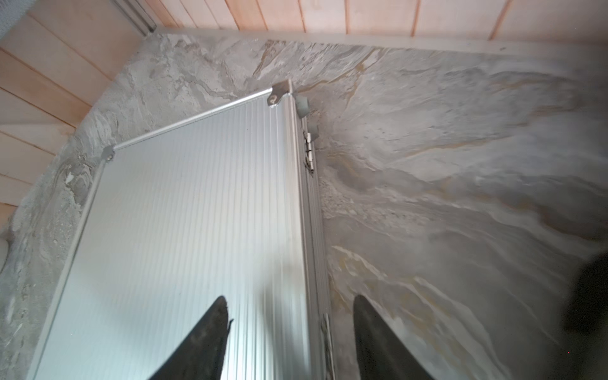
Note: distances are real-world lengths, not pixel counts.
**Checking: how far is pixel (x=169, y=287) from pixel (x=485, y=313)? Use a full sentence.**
The real-world distance between pixel (x=169, y=287) and pixel (x=485, y=313) is approximately 18.5 centimetres.

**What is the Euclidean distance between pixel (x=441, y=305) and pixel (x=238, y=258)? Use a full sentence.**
Pixel (x=441, y=305) and pixel (x=238, y=258) are 12.7 centimetres apart.

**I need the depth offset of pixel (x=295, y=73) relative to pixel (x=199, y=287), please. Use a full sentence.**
The difference in camera distance, pixel (x=295, y=73) minus pixel (x=199, y=287), is 13.5 centimetres.

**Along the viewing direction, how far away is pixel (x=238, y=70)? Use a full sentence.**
Pixel (x=238, y=70) lies at roughly 29.6 centimetres from the camera.

